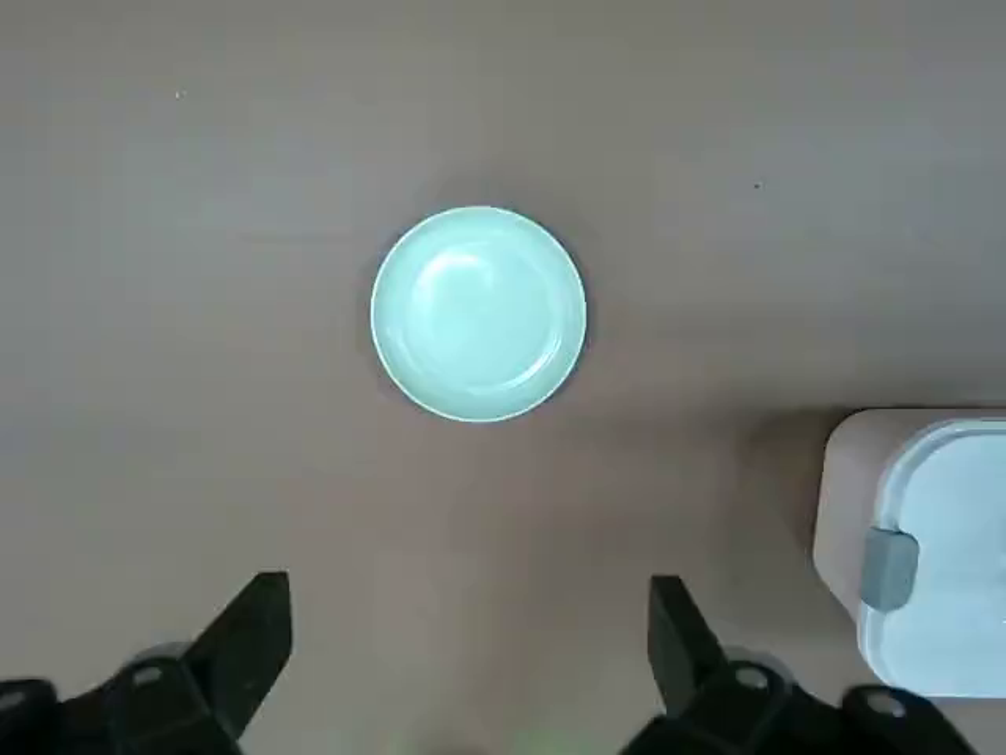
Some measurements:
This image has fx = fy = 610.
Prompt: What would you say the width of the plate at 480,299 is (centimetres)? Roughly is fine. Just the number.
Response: 20

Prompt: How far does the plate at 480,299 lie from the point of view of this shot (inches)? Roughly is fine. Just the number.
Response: 23

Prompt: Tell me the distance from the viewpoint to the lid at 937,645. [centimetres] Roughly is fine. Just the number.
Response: 49

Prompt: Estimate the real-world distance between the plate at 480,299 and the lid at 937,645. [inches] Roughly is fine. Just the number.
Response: 19

